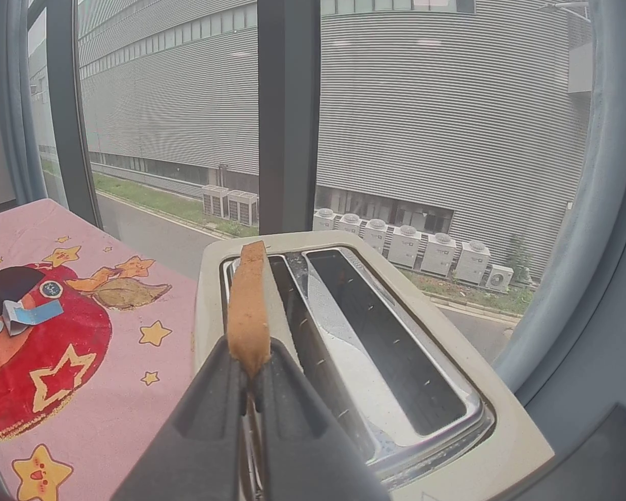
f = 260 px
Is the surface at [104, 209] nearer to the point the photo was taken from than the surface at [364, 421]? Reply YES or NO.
NO

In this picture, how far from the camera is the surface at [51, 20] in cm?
Depth: 64 cm.

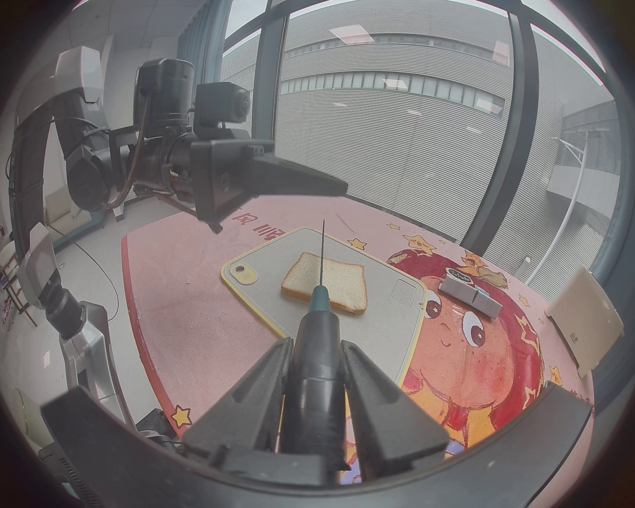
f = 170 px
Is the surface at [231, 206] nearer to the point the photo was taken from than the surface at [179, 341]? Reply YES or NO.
YES

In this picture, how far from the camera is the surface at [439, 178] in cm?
Depth: 68 cm.

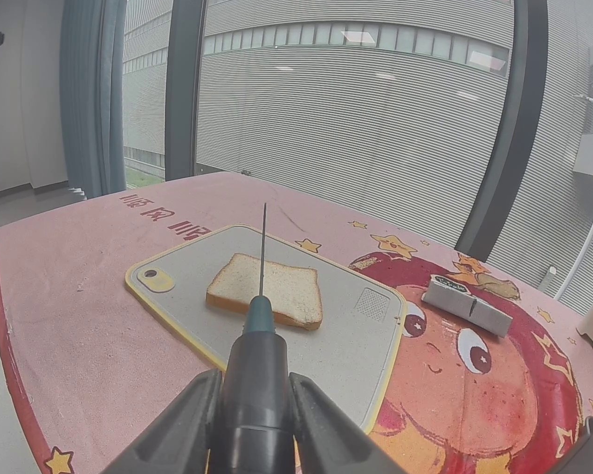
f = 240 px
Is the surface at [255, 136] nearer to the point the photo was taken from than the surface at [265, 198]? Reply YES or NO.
NO

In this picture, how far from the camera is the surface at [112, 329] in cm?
Depth: 16 cm.

